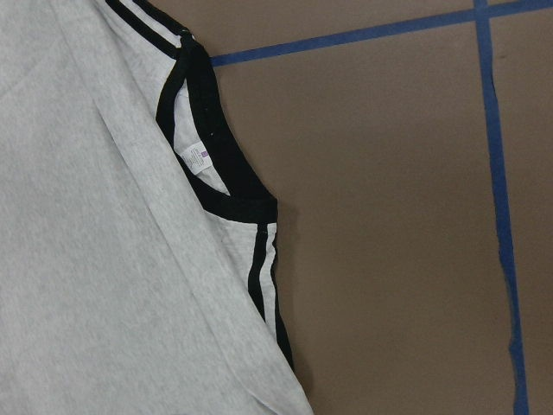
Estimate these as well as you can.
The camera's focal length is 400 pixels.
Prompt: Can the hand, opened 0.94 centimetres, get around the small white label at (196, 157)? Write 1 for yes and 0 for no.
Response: 0

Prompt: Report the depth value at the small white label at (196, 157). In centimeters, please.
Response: 35.8

